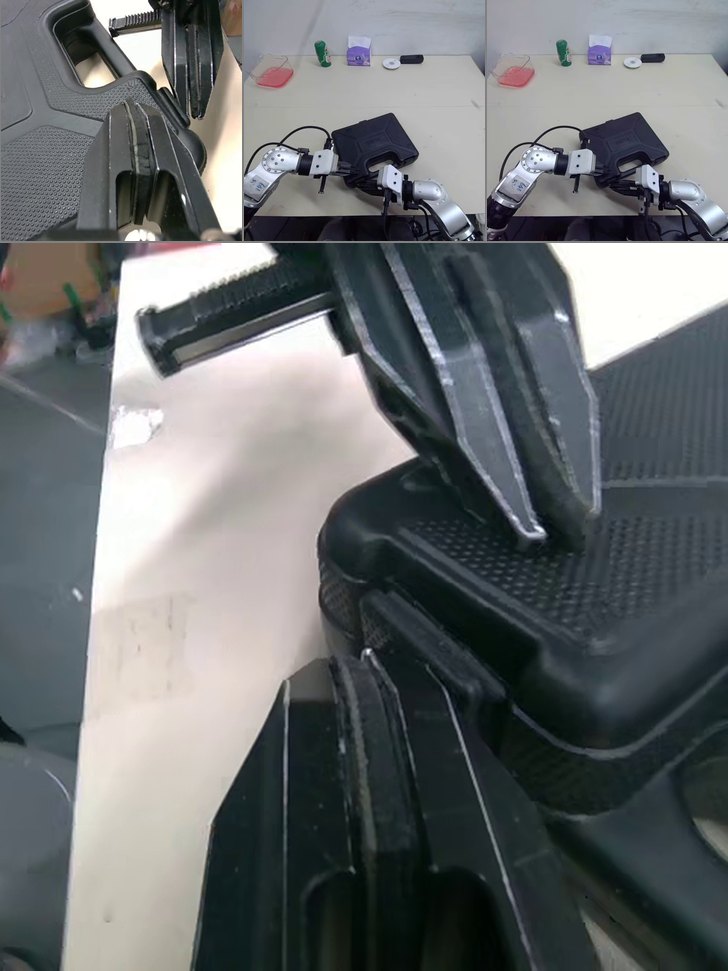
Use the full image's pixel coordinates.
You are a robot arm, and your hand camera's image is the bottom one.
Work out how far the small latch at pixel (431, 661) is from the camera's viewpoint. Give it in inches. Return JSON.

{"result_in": 3.5}

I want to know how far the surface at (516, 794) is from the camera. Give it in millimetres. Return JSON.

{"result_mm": 65}

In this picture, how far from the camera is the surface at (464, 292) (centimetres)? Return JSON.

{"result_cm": 10.1}

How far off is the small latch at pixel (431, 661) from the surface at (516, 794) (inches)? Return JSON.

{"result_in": 1.1}

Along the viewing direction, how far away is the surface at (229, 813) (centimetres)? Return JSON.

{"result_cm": 6.1}

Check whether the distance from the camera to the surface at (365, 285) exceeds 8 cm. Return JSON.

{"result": true}

